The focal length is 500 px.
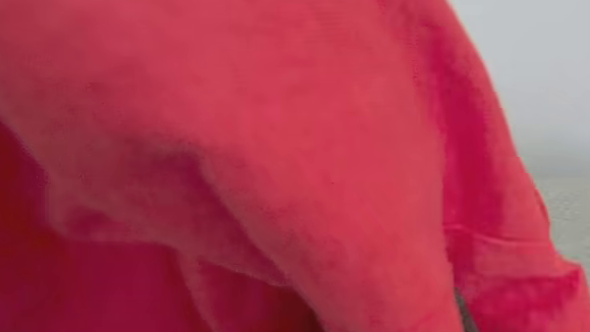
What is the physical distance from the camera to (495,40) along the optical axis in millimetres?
467

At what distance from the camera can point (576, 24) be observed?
1.518ft

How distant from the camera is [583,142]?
549 millimetres

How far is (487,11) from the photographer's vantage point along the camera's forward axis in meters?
0.452

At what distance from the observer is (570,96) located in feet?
1.666
